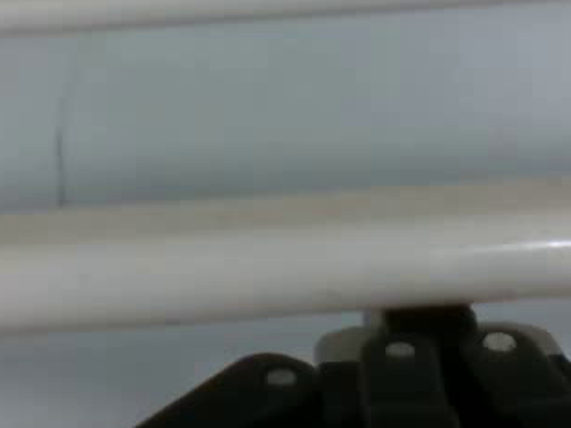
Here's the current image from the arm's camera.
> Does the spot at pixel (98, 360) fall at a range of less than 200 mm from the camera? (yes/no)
No.
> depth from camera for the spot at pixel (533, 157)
33.9 cm.
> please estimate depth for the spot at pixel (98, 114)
34.0 cm.
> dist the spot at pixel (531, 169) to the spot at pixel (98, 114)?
13.2 cm.
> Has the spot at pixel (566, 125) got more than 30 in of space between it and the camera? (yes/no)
No.
